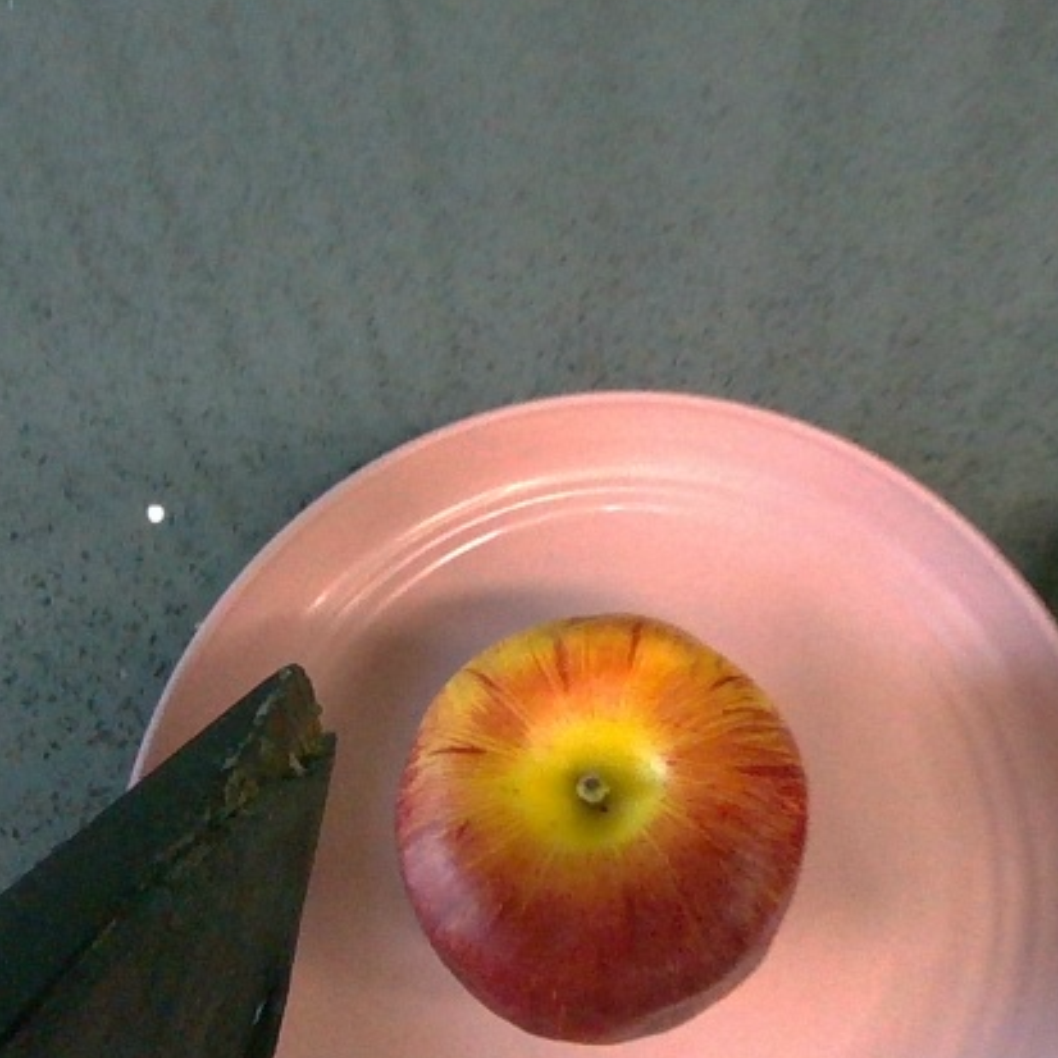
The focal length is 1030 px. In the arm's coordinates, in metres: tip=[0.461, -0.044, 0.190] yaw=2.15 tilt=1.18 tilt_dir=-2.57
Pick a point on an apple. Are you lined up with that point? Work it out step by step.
Apple: at (598, 823)
Where the gripper would land if lowered straight down: (676, 880)
Error right in the image ≈ -0.013 m
Error up in the image ≈ 0.008 m
Image right, in the arm's axes = (cos(yaw), sin(yaw)) = (cos(2.15), sin(2.15)) = (-0.547, 0.837)
Image up, in the arm's axes = (-sin(yaw), cos(yaw)) = (-0.837, -0.547)
Move = error right × image right + error up × image up = -0.013 × (-0.547, 0.837) + 0.008 × (-0.837, -0.547) = (0.000, -0.015) m
Target = tip + move = (0.461, -0.044) + (0.000, -0.015) = (0.461, -0.059) m
Distance to move = √(0.000² + (-0.015)²) = 0.015 m
Lined up (within 0.02 m)? 0.015 < 0.02, so yes
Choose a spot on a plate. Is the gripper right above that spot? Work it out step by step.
Plate: at (944, 680)
Where the gripper would land if lowered straight down: (676, 880)
Error right in the image ≈ 0.065 m
Error up in the image ≈ 0.060 m
Image right, in the arm's axes = (cos(yaw), sin(yaw)) = (cos(2.15), sin(2.15)) = (-0.547, 0.837)
Image up, in the arm's axes = (-sin(yaw), cos(yaw)) = (-0.837, -0.547)
Move = error right × image right + error up × image up = 0.065 × (-0.547, 0.837) + 0.060 × (-0.837, -0.547) = (-0.086, 0.022) m
Target = tip + move = (0.461, -0.044) + (-0.086, 0.022) = (0.375, -0.022) m
Distance to move = √((-0.086)² + 0.022²) = 0.089 m
Lined up (within 0.02 m)? 0.089 ≥ 0.02, so no
